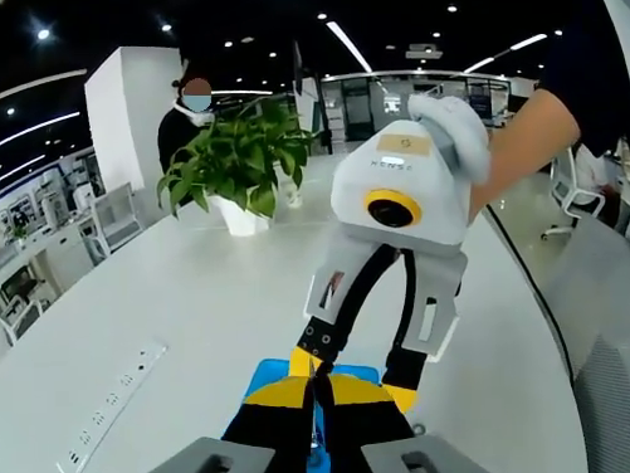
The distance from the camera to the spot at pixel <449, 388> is 23cm.
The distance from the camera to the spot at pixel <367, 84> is 531cm.
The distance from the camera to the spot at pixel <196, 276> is 53cm.
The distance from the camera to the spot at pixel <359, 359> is 29cm.
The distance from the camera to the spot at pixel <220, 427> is 22cm.
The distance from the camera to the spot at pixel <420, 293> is 14cm.
